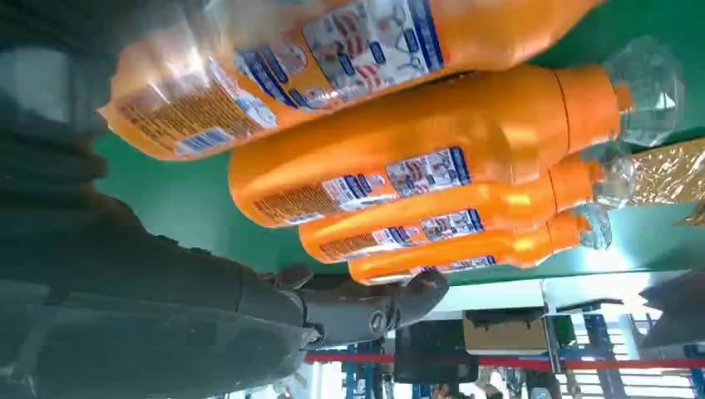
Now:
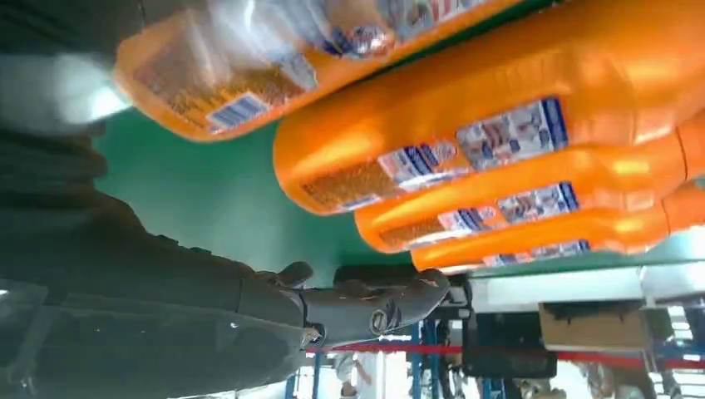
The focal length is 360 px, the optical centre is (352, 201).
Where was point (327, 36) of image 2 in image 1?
[287, 93]
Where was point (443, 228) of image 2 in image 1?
[376, 242]
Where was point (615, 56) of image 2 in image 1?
[498, 121]
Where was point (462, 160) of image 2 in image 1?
[390, 188]
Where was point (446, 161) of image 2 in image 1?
[378, 188]
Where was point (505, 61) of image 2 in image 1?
[423, 116]
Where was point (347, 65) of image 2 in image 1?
[301, 114]
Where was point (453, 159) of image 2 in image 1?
[383, 187]
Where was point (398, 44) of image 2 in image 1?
[341, 103]
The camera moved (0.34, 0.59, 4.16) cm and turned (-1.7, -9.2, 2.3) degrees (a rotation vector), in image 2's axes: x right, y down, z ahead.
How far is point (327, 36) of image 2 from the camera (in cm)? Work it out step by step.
Match in image 1: (287, 93)
Lens distortion: small
Without the rotation = (287, 93) rotated by (1.7, 9.2, -2.3) degrees = (341, 85)
Shift in y = 85 - 36 = 49 px
Pixels from centre = 85 - 201 = -116 px
Depth = (focal length * move down - pixels from centre * move ahead) / shift = (360 * 0.59 - (-116) * 4.16) / 49 = (212.4 - (-482.56)) / 49 = 694.96 / 49 = 14.2 cm
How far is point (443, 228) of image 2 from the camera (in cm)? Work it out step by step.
Match in image 1: (376, 242)
Lens distortion: small
Without the rotation = (376, 242) rotated by (1.7, 9.2, -2.3) degrees = (437, 230)
Shift in x = 437 - 443 = -6 px, too small to triangulate
Estimated depth ~ 30.5 cm
